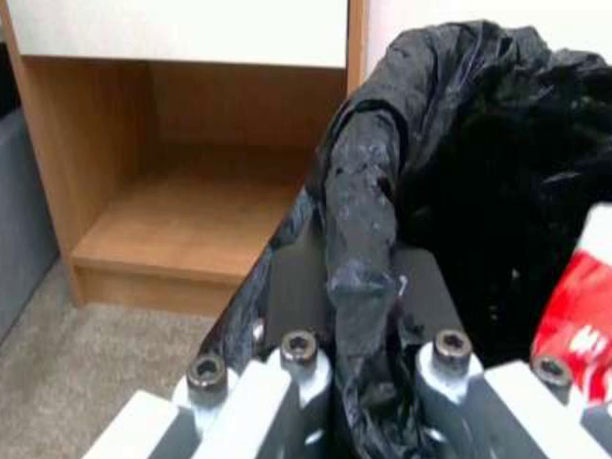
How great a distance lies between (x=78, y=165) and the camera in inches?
24.46

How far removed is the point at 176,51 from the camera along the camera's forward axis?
479mm

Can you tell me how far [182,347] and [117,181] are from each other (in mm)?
247

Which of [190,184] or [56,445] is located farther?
[190,184]

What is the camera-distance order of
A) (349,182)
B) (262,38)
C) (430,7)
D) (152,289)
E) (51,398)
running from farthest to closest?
(430,7)
(152,289)
(51,398)
(262,38)
(349,182)

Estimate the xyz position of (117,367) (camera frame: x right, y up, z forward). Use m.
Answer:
(-0.238, -0.130, 0.572)

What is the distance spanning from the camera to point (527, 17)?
2.370ft

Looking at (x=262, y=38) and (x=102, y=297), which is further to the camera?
(x=102, y=297)

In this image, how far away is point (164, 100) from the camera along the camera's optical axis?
0.830 meters

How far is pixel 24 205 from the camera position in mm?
631

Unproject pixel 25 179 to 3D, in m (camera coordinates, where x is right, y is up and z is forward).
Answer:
(-0.390, 0.052, 0.634)

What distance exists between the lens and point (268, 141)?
0.832 metres

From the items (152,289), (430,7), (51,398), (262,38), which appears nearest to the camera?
(262,38)

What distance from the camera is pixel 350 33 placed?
44.9cm

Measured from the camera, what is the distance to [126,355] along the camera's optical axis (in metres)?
0.587

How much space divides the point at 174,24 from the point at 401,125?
37.9cm

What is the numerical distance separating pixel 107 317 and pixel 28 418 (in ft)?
0.464

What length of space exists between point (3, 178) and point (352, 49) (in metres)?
0.467

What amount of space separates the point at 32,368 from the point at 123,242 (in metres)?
0.163

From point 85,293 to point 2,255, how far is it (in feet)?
0.355

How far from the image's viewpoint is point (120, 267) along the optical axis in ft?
2.012

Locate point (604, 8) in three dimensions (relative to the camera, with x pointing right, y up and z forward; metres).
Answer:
(0.454, 0.252, 0.705)

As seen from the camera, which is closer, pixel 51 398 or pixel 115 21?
pixel 115 21
